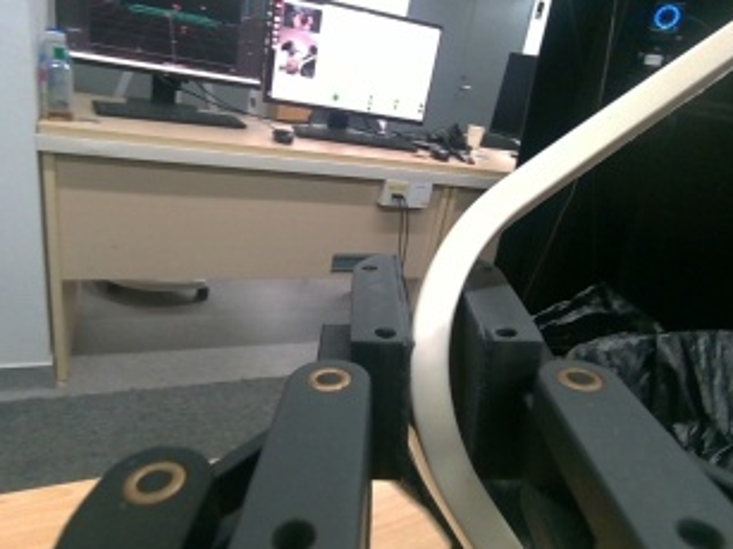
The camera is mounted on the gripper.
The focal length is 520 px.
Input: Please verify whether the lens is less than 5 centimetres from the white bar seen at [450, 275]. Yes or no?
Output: no
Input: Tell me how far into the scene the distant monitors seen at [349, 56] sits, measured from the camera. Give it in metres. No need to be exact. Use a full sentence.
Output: Looking through the camera, the distant monitors seen at [349, 56] is about 1.80 metres away.
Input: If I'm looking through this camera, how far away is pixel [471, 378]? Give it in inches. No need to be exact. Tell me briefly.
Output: From the lens, pixel [471, 378] is about 3 inches away.
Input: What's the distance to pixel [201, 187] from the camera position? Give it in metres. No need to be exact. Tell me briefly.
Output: The distance from the camera to pixel [201, 187] is 1.43 metres.
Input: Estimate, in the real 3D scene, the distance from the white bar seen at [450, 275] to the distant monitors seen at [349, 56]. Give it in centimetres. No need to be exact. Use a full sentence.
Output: The 3D distance between the white bar seen at [450, 275] and the distant monitors seen at [349, 56] comes to 187 centimetres.
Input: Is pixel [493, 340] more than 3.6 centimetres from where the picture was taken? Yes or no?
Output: yes
